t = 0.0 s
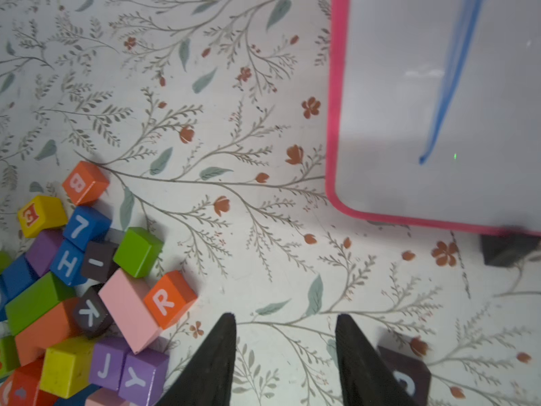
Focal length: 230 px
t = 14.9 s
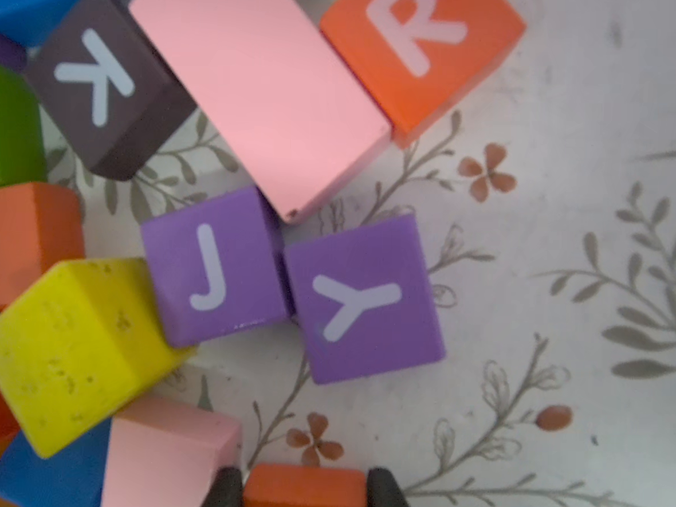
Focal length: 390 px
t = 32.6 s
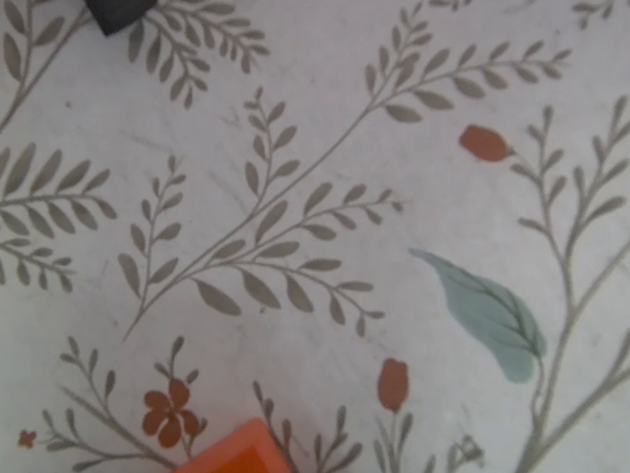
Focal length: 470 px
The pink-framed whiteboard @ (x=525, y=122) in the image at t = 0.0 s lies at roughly 3.3 inches from the camera.
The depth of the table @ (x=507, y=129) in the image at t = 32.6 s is 4.3 inches.
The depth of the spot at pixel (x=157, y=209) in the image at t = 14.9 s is 4.1 inches.
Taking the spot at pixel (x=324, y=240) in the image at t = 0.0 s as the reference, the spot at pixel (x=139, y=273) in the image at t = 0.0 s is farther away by 1.1 inches.
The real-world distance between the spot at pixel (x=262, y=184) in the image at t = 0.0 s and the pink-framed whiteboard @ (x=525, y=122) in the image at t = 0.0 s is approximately 6.1 inches.
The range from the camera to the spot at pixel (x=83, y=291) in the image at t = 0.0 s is 9.1 inches.
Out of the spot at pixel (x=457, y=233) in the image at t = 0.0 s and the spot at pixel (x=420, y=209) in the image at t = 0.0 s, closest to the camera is the spot at pixel (x=420, y=209) in the image at t = 0.0 s.
